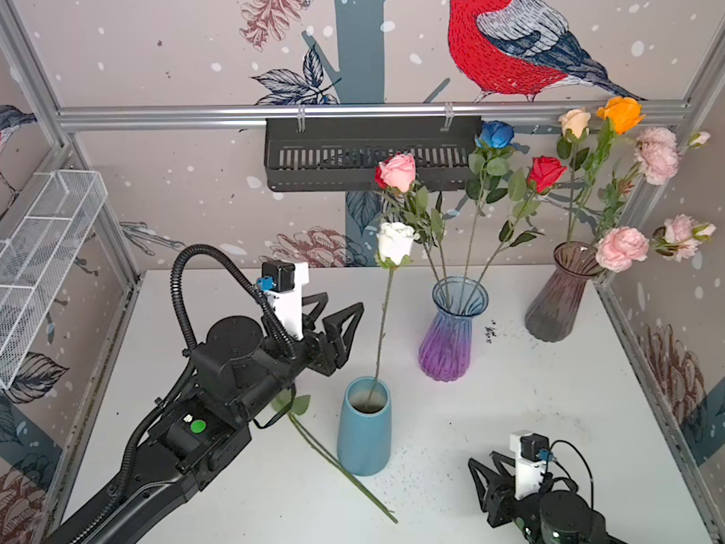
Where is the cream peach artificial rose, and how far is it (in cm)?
(575, 124), 90.2 cm
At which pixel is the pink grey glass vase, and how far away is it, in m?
(551, 314), 1.072 m
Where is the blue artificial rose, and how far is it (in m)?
(488, 163), 0.853 m
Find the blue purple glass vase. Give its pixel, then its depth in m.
(446, 346), 1.098 m
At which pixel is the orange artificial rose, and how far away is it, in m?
(620, 115), 0.887 m
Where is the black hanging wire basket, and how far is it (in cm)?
(317, 153), 110.4 cm
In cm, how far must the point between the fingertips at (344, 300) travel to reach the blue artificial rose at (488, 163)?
39.2
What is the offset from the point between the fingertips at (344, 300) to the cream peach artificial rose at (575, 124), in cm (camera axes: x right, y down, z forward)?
42.0, -32.7, 23.4
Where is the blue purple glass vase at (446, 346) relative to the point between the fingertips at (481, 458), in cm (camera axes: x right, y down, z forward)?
0.5, -16.3, 29.2
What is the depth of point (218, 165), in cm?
108.1
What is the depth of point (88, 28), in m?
0.87
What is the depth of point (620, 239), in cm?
83.1
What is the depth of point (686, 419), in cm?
99.6
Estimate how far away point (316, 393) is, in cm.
101.6
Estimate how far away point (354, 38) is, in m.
0.90
